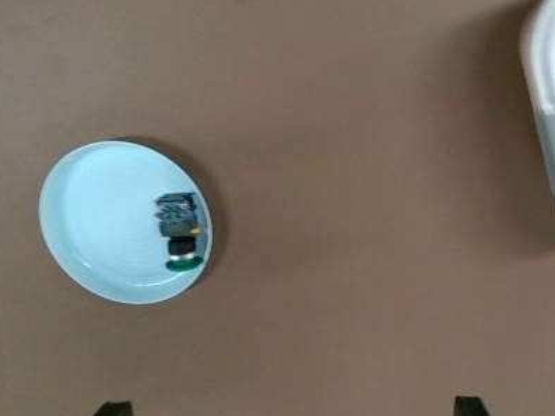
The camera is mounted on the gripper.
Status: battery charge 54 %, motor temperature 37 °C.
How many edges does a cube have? A cube has twelve edges.
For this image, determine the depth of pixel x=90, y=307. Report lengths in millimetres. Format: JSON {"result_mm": 652}
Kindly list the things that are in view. In view are a pale blue plate, a small dark and green object, part of a whitish object, a brown surface and two dark gripper tips.
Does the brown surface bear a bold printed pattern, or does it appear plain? The brown surface appears plain, with no bold printed pattern.
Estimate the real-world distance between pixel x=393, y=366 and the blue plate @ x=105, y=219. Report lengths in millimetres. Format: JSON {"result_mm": 361}
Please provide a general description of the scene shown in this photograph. A round, pale blue plate rests on a plain brown surface, with a small, mostly dark object on its right side. Part of a whitish object is visible at the right edge, casting a shadow. Two dark tips, probably belonging to the gripper, appear at the bottom edge.
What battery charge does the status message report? 54 %
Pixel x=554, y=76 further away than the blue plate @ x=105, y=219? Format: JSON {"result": false}
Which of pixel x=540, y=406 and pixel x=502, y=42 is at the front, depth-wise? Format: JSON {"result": "pixel x=502, y=42"}
